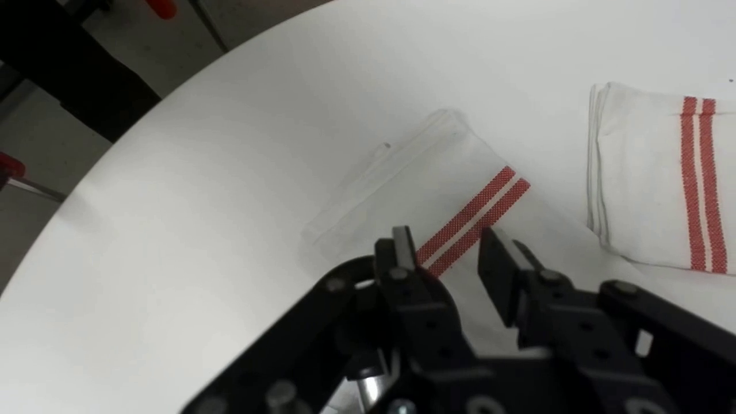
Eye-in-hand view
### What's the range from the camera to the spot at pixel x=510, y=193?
13.1in

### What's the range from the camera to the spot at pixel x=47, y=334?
12.8in

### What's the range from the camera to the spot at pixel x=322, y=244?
13.0in

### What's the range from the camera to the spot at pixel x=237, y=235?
13.3in

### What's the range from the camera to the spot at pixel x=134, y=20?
48.5in

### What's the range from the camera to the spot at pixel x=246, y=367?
3.5in

